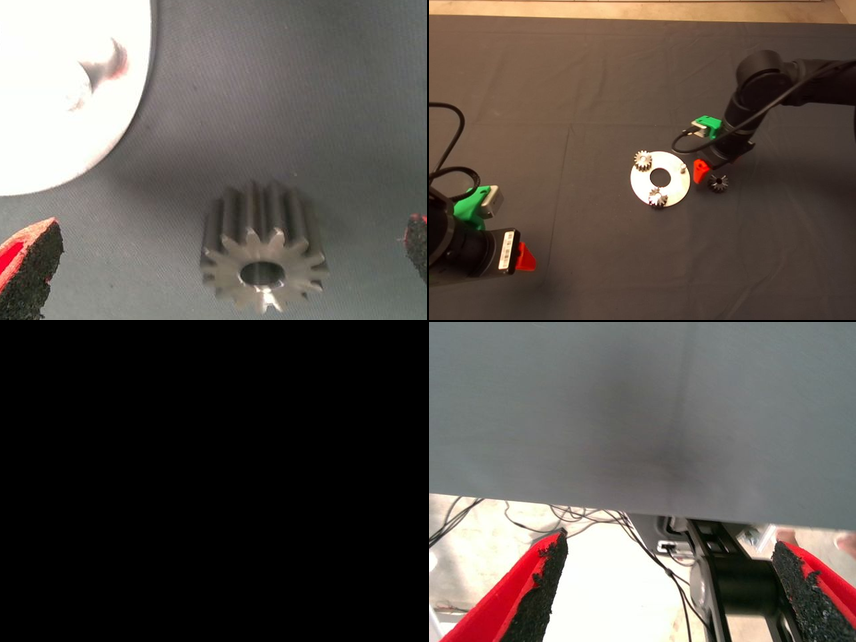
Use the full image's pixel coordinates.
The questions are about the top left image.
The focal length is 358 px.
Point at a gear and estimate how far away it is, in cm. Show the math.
Pixel: (265, 242)
Endpoints: (200, 262), (319, 233)
Span in the image = sqrt((319 - 200)^2 + (262 - 233)^2) = 122 px
Physical span ≈ 4.0 cm
Depth = focal length * physical span / span in the image = 358 * 4.0 / 122 = 11.7 cm
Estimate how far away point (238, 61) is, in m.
0.103
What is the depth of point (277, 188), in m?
0.121
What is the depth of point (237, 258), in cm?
11.1
